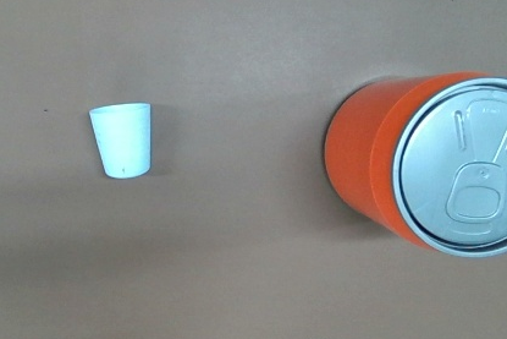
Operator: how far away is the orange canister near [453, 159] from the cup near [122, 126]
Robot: approx. 0.351 metres
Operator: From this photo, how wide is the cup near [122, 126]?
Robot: approx. 0.064 metres
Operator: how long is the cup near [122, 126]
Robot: approx. 0.093 metres
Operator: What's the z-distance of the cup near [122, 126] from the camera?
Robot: approx. 0.561 metres
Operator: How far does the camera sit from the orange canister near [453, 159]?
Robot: approx. 0.425 metres
